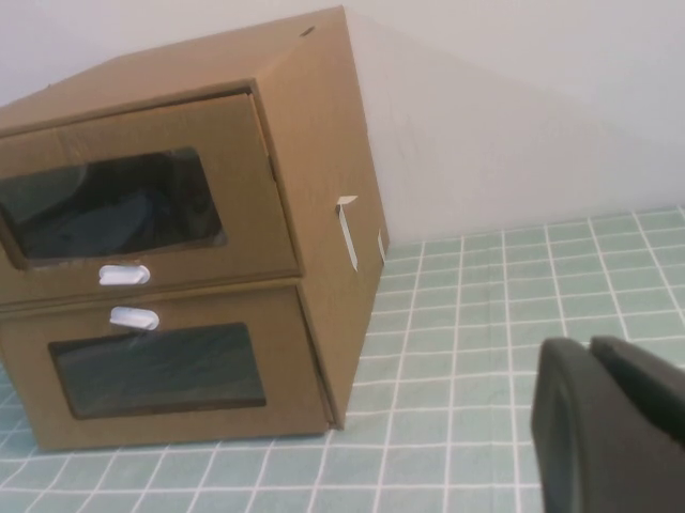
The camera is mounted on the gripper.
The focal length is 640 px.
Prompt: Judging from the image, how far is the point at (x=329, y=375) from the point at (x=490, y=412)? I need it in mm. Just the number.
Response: 130

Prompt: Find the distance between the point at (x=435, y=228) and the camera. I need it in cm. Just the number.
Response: 81.4

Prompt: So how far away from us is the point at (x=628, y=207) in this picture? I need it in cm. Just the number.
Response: 75.7

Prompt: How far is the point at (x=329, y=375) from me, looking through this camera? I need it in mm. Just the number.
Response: 512

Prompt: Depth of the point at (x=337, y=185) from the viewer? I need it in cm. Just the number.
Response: 58.3

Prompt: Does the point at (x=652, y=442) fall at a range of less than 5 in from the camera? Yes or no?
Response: yes

